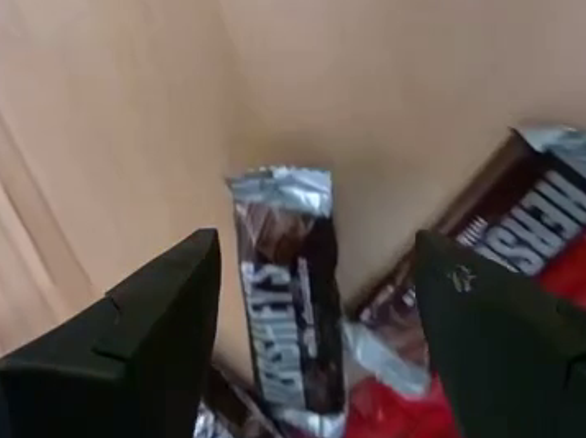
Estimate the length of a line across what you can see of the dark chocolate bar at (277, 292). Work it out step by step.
Actual span ~ 2.5 cm
Edge pixels: (245, 295), (335, 287)
Span in the image = sqrt((335 - 245)**2 + (295 - 287)**2) = 90 px
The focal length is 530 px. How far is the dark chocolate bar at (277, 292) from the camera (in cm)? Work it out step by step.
Distance = focal length * actual span / span in the image = 530 * 2.5 / 90 = 14.7 cm
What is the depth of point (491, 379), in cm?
7.6
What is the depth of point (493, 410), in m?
0.08
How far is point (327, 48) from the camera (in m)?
0.14
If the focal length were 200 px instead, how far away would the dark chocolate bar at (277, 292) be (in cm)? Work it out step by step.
Distance = focal length * actual span / span in the image = 200 * 2.5 / 90 = 5.6 cm
